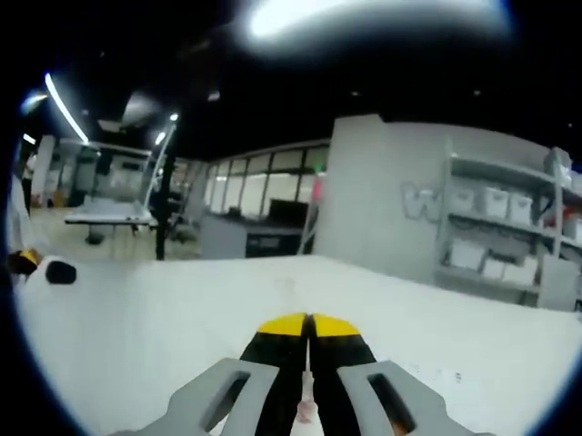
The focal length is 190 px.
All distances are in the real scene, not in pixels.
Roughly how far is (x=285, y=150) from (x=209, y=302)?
4.193 metres

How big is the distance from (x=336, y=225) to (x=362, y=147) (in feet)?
4.297

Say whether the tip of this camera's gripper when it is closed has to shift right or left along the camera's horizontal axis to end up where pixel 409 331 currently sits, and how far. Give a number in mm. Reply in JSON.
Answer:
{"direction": "right", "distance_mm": 219}

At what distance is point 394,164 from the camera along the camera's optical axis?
252.1 cm

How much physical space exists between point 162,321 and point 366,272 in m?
0.771

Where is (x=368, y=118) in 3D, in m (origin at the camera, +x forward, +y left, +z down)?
(2.696, -1.079, -1.755)

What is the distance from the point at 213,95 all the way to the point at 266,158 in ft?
13.890

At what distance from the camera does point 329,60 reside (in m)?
1.728

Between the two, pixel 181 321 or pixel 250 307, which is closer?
pixel 181 321

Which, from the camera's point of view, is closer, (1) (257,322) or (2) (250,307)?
(1) (257,322)

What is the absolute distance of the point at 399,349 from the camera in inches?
10.42

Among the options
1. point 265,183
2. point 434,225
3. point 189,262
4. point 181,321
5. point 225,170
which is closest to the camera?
point 181,321

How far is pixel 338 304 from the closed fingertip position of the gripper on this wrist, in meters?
0.359

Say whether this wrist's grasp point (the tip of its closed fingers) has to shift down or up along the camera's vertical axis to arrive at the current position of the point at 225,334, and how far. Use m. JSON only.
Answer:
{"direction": "down", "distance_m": 0.118}

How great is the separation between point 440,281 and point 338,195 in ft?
6.475

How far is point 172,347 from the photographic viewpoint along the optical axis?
178 millimetres

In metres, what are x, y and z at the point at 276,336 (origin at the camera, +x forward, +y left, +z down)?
(0.081, 0.013, 0.054)

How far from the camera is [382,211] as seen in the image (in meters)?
2.614

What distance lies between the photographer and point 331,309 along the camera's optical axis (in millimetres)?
419

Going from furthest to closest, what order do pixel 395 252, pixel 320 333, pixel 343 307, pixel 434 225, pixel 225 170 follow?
pixel 225 170, pixel 395 252, pixel 434 225, pixel 343 307, pixel 320 333

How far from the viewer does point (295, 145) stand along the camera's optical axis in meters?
3.823

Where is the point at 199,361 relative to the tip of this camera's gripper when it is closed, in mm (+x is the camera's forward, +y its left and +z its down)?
(48, 145, 120)

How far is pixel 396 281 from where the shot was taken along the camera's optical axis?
0.719 metres

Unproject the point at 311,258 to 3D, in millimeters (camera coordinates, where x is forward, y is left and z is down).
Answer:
(916, -40, 160)

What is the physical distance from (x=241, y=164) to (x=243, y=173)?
25.5 cm

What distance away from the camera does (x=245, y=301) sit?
0.382 metres
